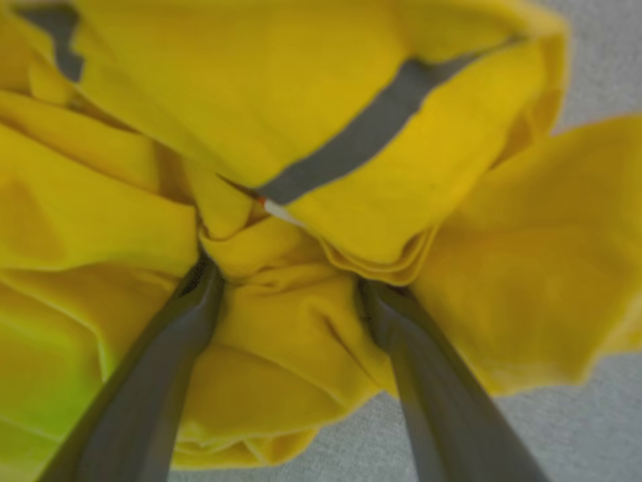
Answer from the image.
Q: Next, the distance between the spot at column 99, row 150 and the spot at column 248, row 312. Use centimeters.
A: 6
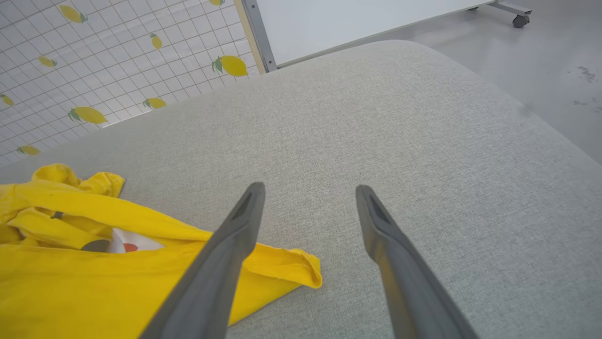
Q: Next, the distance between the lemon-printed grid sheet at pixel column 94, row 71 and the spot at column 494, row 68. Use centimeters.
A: 147
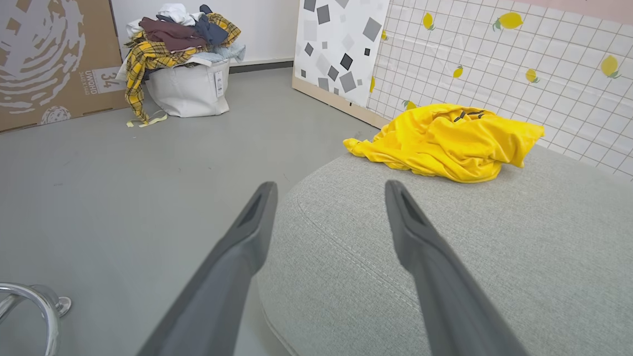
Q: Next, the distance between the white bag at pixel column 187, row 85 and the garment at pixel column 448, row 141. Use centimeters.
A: 106
